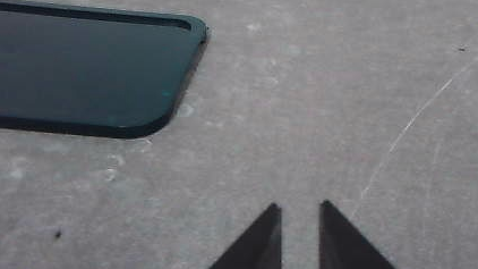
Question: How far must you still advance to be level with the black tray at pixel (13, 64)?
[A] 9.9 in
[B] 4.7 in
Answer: [A]

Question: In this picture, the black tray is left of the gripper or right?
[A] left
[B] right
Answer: [A]

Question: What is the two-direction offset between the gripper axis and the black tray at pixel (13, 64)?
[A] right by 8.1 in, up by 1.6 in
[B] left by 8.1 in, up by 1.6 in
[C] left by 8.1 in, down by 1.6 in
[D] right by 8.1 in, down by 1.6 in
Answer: [C]

